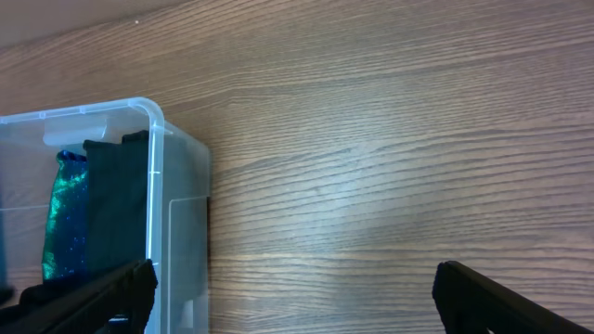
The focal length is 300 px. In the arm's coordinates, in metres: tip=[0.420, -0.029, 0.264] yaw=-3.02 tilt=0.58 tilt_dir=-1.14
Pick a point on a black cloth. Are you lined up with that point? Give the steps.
Black cloth: at (118, 160)
Where the gripper would land: (340, 222)
Gap right in the picture ≈ -0.249 m
Gap up in the picture ≈ 0.070 m
Picture right, in the arm's axes = (cos(yaw), sin(yaw)) = (cos(-3.02), sin(-3.02)) = (-0.993, -0.121)
Picture up, in the arm's axes = (-sin(yaw), cos(yaw)) = (0.121, -0.993)
Move = gap right × picture right + gap up × picture up = -0.249 × (-0.993, -0.121) + 0.070 × (0.121, -0.993) = (0.256, -0.039) m
Goal = tip + move = (0.420, -0.029) + (0.256, -0.039) = (0.676, -0.068) m
Length of the move = √(0.256² + (-0.039)²) = 0.259 m
Lined up (within 0.02 m)? 0.259 ≥ 0.02, so no
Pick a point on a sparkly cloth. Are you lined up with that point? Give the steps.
Sparkly cloth: at (62, 263)
Where the gripper would land: (340, 222)
Gap right in the picture ≈ -0.353 m
Gap up in the picture ≈ -0.057 m
Picture right, in the arm's axes = (cos(yaw), sin(yaw)) = (cos(-3.02), sin(-3.02)) = (-0.993, -0.121)
Picture up, in the arm's axes = (-sin(yaw), cos(yaw)) = (0.121, -0.993)
Move = gap right × picture right + gap up × picture up = -0.353 × (-0.993, -0.121) + (-0.057) × (0.121, -0.993) = (0.344, 0.099) m
Goal = tip + move = (0.420, -0.029) + (0.344, 0.099) = (0.764, 0.070) m
Length of the move = √(0.344² + 0.099²) = 0.358 m
Lined up (within 0.02 m)? 0.358 ≥ 0.02, so no
